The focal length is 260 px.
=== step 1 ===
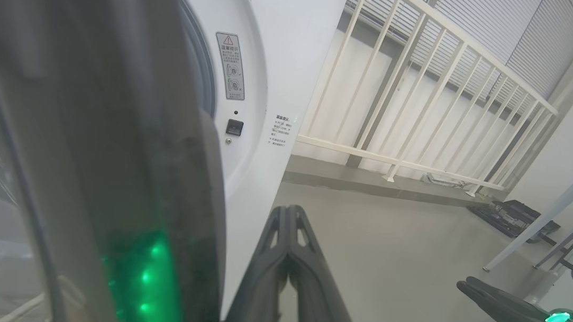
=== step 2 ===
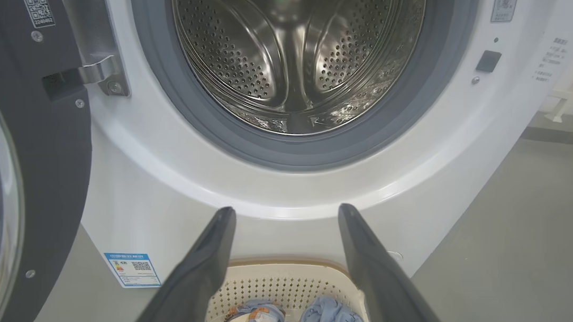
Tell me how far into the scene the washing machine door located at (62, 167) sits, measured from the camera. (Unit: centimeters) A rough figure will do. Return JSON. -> {"result_cm": 19}
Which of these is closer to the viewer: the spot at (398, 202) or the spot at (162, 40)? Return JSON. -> {"result": "spot at (162, 40)"}
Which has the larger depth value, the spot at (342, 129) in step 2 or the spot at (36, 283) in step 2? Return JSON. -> {"result": "spot at (342, 129) in step 2"}
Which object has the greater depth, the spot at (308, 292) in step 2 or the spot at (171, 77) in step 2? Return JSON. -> {"result": "spot at (308, 292) in step 2"}
